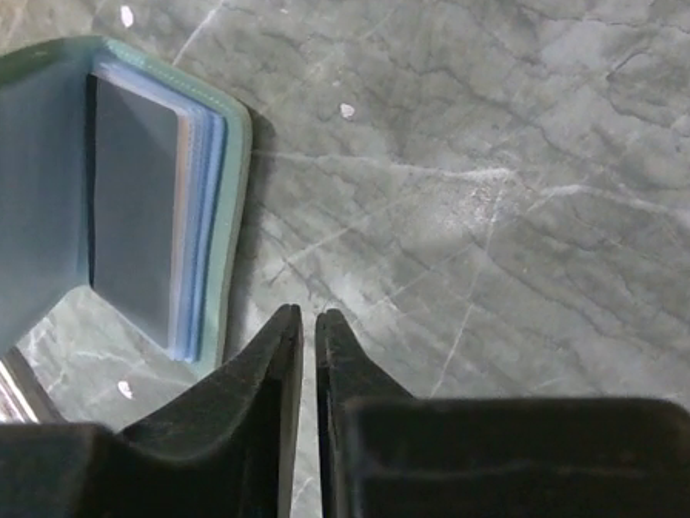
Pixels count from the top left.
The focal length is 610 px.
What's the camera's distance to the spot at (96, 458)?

I'd estimate 3.4 centimeters.

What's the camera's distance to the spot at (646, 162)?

I'd estimate 11.5 centimeters.

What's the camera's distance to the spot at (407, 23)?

I'd estimate 13.8 centimeters.

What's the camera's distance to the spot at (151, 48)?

I'd estimate 19.7 centimeters.

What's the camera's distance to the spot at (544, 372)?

I'd estimate 14.0 centimeters.

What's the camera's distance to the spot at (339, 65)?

I'd estimate 15.3 centimeters.

